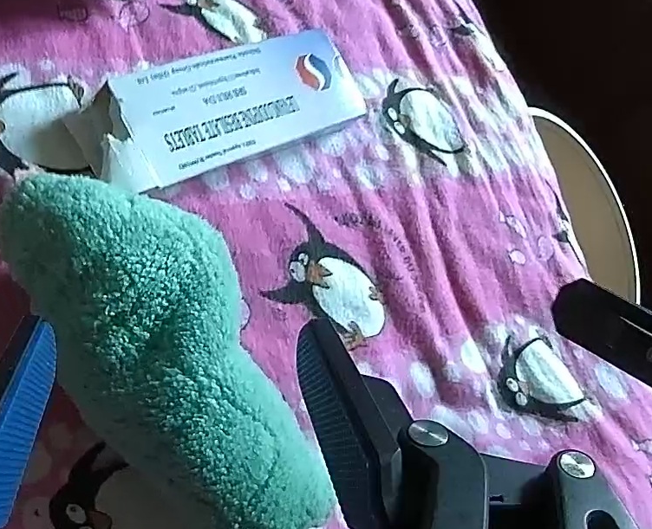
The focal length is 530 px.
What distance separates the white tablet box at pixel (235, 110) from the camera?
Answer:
0.193 m
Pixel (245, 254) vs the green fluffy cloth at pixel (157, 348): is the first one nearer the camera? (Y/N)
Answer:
N
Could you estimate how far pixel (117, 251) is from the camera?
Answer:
0.126 m
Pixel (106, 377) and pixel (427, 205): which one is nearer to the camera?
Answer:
Pixel (106, 377)
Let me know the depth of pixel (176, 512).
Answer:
0.154 m
